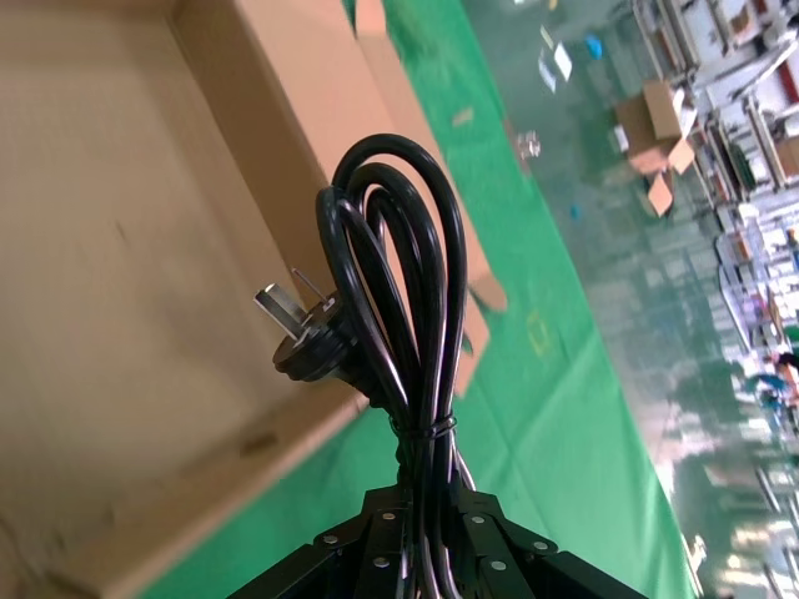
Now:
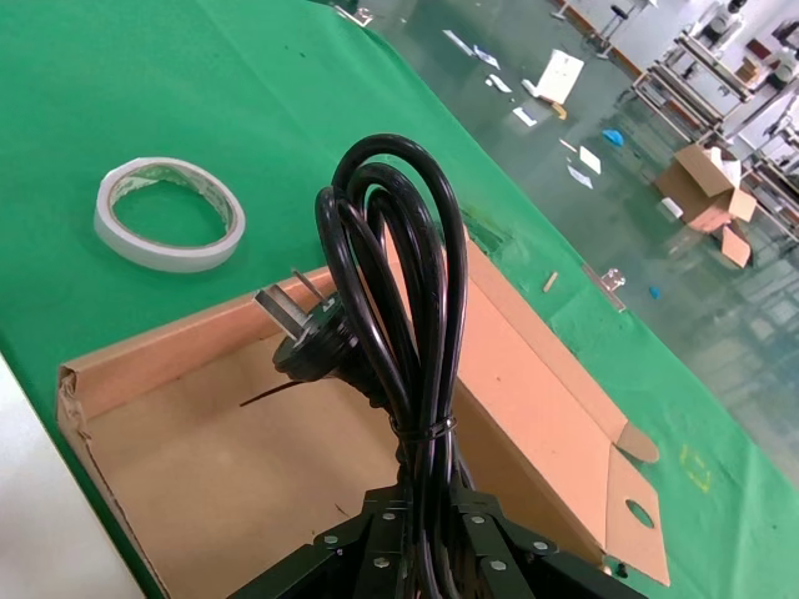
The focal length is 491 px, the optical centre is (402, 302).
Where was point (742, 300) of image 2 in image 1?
[648, 248]
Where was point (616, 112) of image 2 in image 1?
[606, 24]
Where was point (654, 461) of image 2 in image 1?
[500, 311]
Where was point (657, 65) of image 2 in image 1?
out of view
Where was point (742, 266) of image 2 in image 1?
[659, 215]
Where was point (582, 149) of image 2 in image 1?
[559, 47]
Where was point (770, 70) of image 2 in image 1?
[761, 30]
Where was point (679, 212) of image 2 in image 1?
[625, 145]
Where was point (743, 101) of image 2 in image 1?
[724, 54]
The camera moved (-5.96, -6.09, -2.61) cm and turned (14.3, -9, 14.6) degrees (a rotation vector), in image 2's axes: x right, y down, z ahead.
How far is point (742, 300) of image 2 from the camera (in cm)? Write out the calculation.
Same point in image 1: (648, 248)
Lens distortion: small
With the camera's turn undone = (648, 248) rotated by (-14.3, 9, -14.6) degrees = (741, 295)
Parallax in y = 295 − 300 = -5 px, too small to triangulate
Depth ≈ 360.0 cm
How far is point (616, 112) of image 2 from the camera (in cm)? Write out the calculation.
Same point in image 1: (606, 24)
Lens distortion: small
With the camera's turn undone = (606, 24) rotated by (-14.3, 9, -14.6) degrees = (612, 107)
Parallax in y = 107 − 112 = -5 px, too small to triangulate
Depth ≈ 485.3 cm
